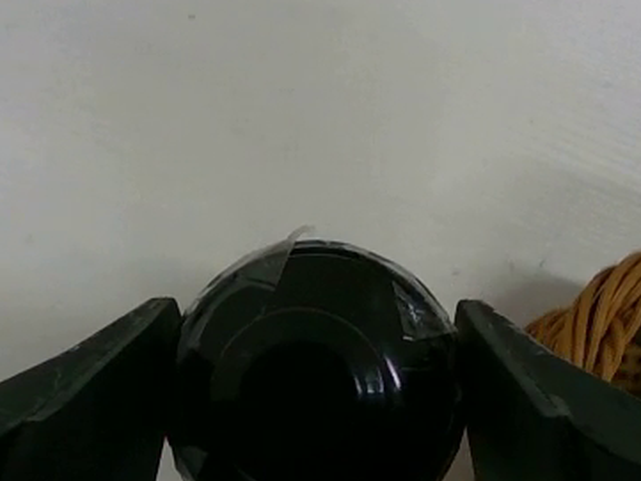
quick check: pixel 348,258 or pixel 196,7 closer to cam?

pixel 348,258

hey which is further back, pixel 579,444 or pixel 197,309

pixel 197,309

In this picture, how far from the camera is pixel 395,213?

0.249 m

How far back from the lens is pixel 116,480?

0.110 m

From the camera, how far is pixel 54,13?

0.260 m

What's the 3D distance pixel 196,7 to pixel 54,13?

0.053 m

